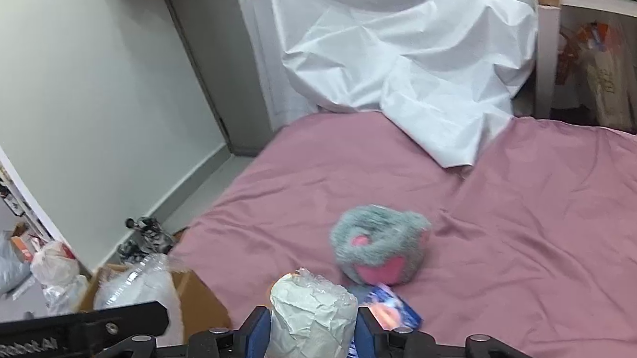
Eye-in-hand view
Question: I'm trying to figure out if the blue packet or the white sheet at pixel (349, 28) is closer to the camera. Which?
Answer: The nearer one is the blue packet.

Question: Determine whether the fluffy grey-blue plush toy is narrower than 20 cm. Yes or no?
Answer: yes

